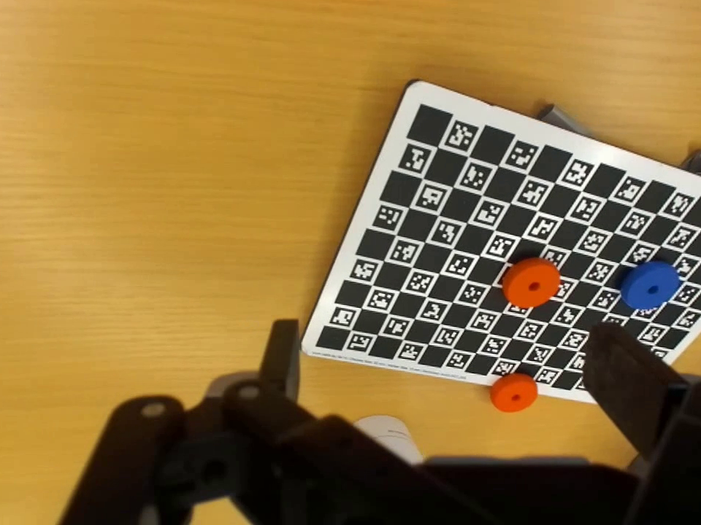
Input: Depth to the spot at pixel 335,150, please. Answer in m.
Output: Its depth is about 0.314 m.
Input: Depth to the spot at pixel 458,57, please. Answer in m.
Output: Its depth is about 0.297 m.
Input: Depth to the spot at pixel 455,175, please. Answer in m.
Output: Its depth is about 0.313 m.
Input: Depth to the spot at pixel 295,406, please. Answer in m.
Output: Its depth is about 0.111 m.
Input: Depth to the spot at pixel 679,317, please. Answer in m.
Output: Its depth is about 0.408 m.
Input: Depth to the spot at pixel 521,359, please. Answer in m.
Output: Its depth is about 0.411 m.
